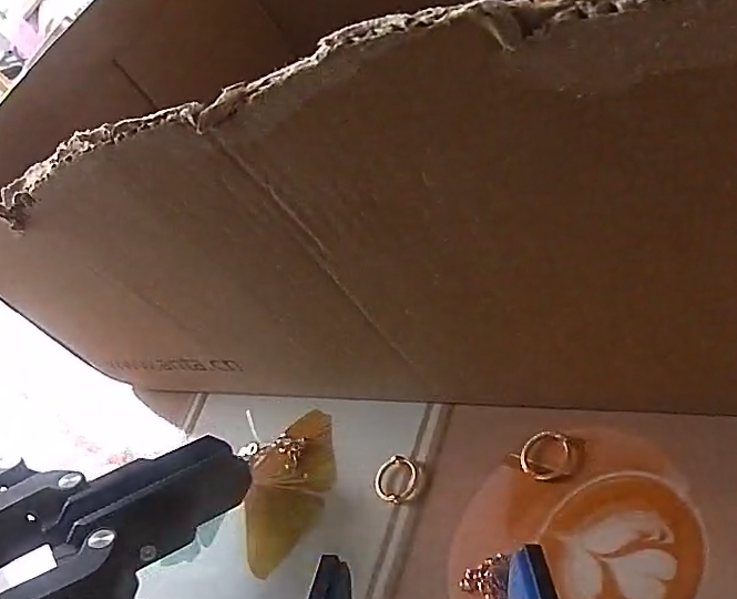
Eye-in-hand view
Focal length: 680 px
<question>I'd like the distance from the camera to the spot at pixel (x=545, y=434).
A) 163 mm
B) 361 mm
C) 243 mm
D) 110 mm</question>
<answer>A) 163 mm</answer>
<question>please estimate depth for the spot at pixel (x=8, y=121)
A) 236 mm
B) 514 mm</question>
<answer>A) 236 mm</answer>
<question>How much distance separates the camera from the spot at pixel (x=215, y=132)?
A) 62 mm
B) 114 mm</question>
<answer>B) 114 mm</answer>
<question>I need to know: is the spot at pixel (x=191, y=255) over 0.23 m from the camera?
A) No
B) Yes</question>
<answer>A) No</answer>
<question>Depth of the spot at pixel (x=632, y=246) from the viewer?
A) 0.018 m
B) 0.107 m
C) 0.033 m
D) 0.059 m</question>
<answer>B) 0.107 m</answer>
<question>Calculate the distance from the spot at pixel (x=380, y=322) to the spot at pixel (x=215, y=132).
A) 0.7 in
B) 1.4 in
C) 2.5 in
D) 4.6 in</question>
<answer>C) 2.5 in</answer>
